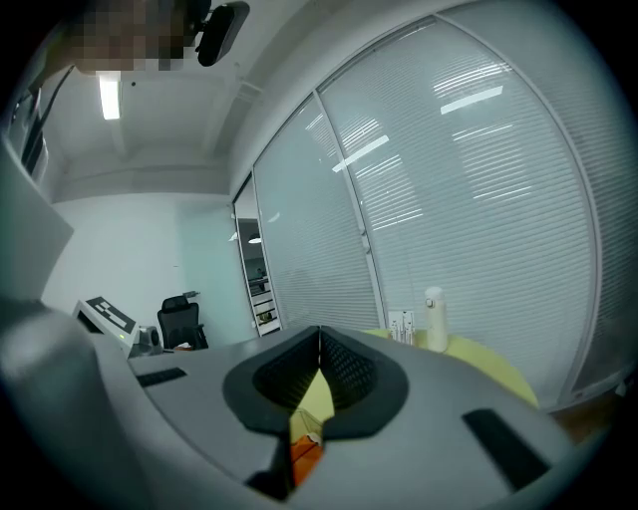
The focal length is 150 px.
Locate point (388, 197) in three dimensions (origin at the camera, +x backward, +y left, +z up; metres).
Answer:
(-0.621, -0.293, 0.243)

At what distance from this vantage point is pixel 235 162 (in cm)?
166.3

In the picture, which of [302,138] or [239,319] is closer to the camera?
[302,138]

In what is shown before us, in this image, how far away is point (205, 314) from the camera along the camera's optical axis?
130.7 centimetres

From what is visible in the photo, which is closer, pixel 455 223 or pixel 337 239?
pixel 455 223

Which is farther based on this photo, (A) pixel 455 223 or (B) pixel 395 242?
(B) pixel 395 242

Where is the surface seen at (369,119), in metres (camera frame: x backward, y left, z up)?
(-0.602, -0.238, 0.678)

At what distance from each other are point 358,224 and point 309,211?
34.2 centimetres

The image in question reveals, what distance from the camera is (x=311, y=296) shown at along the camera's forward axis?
0.981 m

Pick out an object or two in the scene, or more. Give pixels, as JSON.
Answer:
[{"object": "orange tissues", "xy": [304, 450]}]

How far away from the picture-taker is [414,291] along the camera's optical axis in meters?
0.592

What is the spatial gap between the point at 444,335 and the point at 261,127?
6.466 ft

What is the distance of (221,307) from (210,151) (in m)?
2.192

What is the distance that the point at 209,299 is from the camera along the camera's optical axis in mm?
1376

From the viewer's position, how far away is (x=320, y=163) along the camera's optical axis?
831mm

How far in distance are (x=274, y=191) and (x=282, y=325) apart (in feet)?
3.747

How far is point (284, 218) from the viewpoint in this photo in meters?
1.076

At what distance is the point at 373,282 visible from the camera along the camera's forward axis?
2.301 feet
